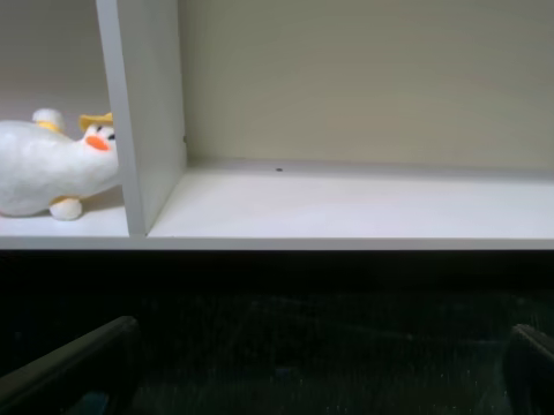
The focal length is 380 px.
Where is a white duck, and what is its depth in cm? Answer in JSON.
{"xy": [37, 171], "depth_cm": 29.2}
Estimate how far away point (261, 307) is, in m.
0.37
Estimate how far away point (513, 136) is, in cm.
49.8
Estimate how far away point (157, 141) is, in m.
0.33
